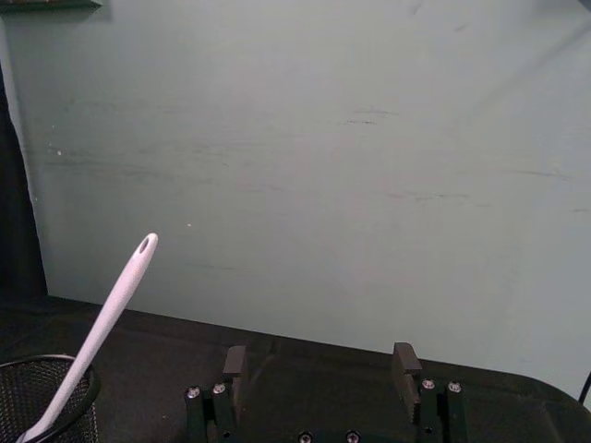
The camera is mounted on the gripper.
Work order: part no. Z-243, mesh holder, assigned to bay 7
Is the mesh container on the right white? No, the mesh container is black and sits on the left.
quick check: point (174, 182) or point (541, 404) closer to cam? point (541, 404)
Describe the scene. A white or pale pink utensil leans in a black mesh container at the lower left, on a dark surface. Behind it is a plain pale grey-green wall or panel with some scuff marks. Two dark gripper fingers are visible at the bottom.
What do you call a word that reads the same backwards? A palindrome
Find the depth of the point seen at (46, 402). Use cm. 24.0
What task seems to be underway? The open gripper may be about to pick up the utensil in the mesh container, though the photo doesn't make the task certain.
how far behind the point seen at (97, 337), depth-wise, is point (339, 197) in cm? 47.5
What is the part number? The part number is Z-243.
